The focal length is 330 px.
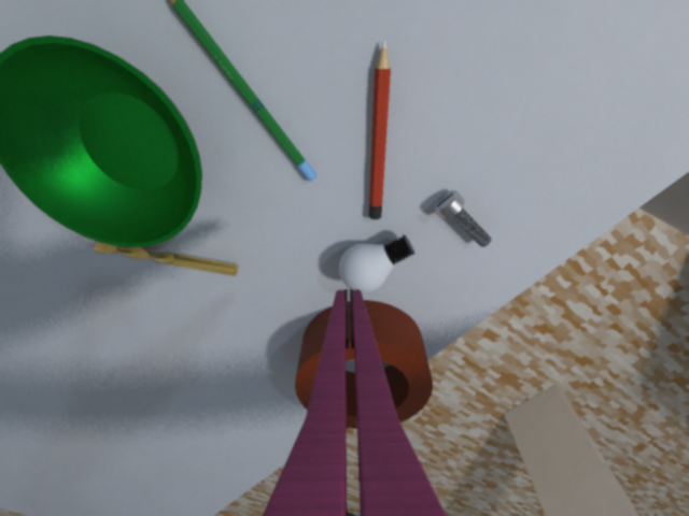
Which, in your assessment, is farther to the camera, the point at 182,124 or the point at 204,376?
the point at 204,376

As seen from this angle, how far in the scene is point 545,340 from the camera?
1196mm

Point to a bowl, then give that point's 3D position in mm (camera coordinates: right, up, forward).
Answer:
(96, 143), at (-162, 75, 218)

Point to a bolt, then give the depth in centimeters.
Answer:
(454, 210), 22.1 centimeters

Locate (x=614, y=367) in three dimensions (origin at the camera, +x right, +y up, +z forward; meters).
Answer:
(1.019, -0.413, 1.261)

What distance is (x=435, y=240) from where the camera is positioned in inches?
10.04

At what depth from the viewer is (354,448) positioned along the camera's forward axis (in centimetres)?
160.7

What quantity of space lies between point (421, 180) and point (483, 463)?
1.891 metres

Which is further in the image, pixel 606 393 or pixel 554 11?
pixel 606 393

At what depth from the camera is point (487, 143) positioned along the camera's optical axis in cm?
21.6

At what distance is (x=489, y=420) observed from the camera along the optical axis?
1461mm

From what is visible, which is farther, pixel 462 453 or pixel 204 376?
pixel 462 453

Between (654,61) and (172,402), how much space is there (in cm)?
49.3

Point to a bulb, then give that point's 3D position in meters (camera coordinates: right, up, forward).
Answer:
[373,263], at (0.020, -0.004, 0.231)

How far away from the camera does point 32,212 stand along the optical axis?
0.251 m

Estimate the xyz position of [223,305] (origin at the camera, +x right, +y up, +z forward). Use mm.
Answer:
(-107, -42, 295)

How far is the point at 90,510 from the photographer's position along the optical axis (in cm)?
52.7

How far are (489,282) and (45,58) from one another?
318 mm

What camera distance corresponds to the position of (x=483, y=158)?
0.726 feet

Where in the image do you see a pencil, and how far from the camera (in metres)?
(379,133), 0.206 metres

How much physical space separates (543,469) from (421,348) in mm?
1316
